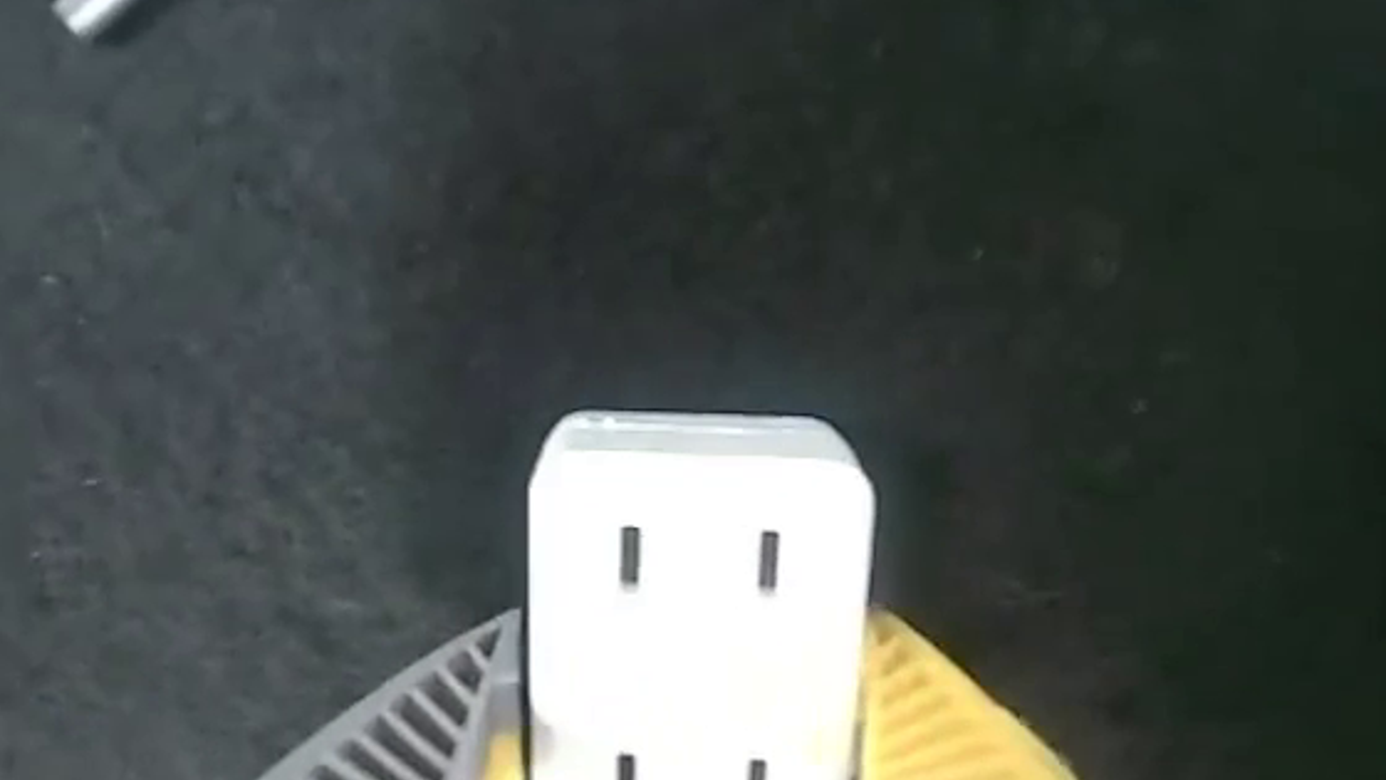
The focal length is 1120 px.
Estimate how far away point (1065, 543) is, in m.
0.13
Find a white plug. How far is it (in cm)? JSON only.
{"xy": [699, 538], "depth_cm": 10.8}
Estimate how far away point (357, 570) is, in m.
0.14
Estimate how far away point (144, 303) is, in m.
0.13
